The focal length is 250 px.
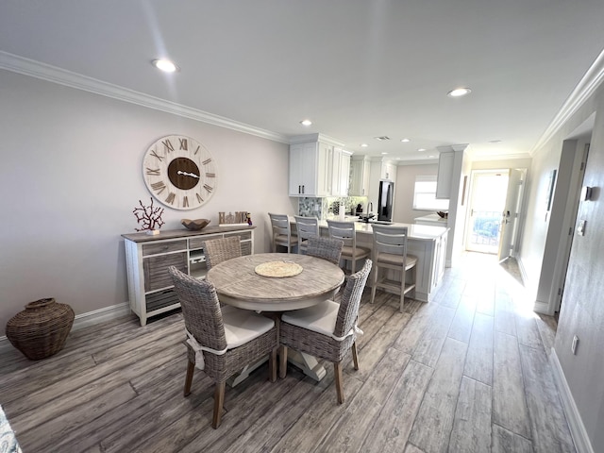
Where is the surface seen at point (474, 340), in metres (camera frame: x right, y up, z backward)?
(1.75, -1.16, -2.50)

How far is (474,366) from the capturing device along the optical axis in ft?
6.95

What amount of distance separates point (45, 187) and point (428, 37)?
10.7ft

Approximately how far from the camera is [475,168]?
6008 millimetres

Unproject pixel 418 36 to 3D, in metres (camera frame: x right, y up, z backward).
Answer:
(0.71, 1.16, -1.50)

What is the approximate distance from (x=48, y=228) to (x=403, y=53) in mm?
3304

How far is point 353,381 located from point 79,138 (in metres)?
3.30

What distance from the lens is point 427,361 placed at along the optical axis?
85.6 inches

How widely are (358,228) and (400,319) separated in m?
1.41

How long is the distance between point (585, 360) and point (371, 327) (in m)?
1.58

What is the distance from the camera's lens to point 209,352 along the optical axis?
151 cm

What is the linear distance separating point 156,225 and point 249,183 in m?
1.58

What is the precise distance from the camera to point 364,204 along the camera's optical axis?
6879 mm

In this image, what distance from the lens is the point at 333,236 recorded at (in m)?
3.60

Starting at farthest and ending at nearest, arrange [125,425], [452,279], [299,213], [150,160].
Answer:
1. [299,213]
2. [452,279]
3. [150,160]
4. [125,425]

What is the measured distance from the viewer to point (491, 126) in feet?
10.9

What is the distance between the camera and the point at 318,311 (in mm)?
1913

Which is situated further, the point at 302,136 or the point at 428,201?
the point at 428,201

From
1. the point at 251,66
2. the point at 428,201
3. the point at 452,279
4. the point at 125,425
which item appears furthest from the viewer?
the point at 428,201

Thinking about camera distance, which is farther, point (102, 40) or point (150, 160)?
point (150, 160)

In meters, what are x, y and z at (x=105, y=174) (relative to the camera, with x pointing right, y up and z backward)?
(-2.03, 0.54, -2.54)

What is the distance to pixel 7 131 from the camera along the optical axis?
6.64 ft

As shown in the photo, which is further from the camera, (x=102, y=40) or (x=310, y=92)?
(x=310, y=92)
